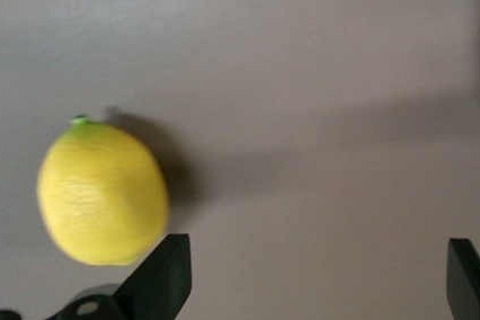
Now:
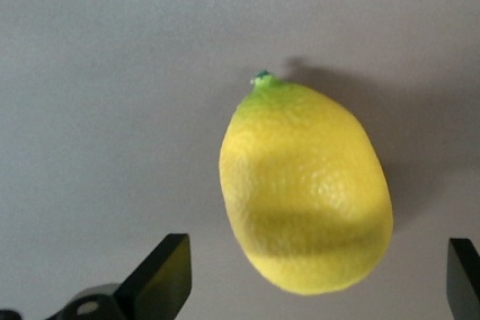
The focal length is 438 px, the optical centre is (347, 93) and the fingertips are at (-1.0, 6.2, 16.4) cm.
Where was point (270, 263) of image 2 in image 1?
[68, 241]
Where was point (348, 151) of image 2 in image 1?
[126, 166]
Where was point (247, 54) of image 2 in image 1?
[76, 102]
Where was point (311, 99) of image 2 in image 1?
[109, 133]
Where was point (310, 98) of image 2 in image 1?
[109, 133]
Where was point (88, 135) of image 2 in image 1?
out of view
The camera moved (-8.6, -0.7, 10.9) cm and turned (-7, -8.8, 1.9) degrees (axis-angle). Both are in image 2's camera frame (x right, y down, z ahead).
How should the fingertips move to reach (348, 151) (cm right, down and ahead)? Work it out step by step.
In image 1: (126, 166)
Lens distortion: small
Corrected for the turn = (126, 166) rotated by (7, 8.8, -1.9) degrees = (209, 115)
Disparity in x = 209 - 348 = -139 px
Pixels from centre = 209 - 347 = -138 px
Depth = (focal length · move right - pixels from centre · move ahead) / disparity = (438 · (-8.6) - (-138) · 10.9) / (-139) = (-3766.8 - (-1504.2)) / (-139) = -2262.6 / (-139) = 16.3 cm
Right of the camera = (x - centre x) · depth / focal length = (348 - 347) · 16.3 / 438 = 0.0 cm
Down from the camera = (y - centre y) · depth / focal length = (151 - 93) · 16.3 / 438 = 2.2 cm
Offset = (right, down, depth) - fingertips = (0.0, 2.2, 16.3) - (-1.0, 6.2, 16.4) = (1.0, -4.0, -0.1) cm
If I closed now, would that point be between the fingertips? no
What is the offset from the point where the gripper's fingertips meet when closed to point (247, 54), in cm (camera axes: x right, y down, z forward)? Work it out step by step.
In image 1: (76, 102)
Lens distortion: small
Corrected for the turn = (76, 102) rotated by (7, 8.8, -1.9) degrees = (160, 57)
Disparity in x = 160 - 247 = -87 px
Pixels from centre = 160 - 347 = -187 px
Depth = (focal length · move right - pixels from centre · move ahead) / disparity = (438 · (-8.6) - (-187) · 10.9) / (-87) = (-3766.8 - (-2038.3)) / (-87) = -1728.5 / (-87) = 19.9 cm
Right of the camera = (x - centre x) · depth / focal length = (247 - 347) · 19.9 / 438 = -4.5 cm
Down from the camera = (y - centre y) · depth / focal length = (54 - 93) · 19.9 / 438 = -1.8 cm
Offset = (right, down, depth) - fingertips = (-4.5, -1.8, 19.9) - (-1.0, 6.2, 16.4) = (-3.5, -8.0, 3.5) cm
If I closed now, would that point be between the fingertips? no
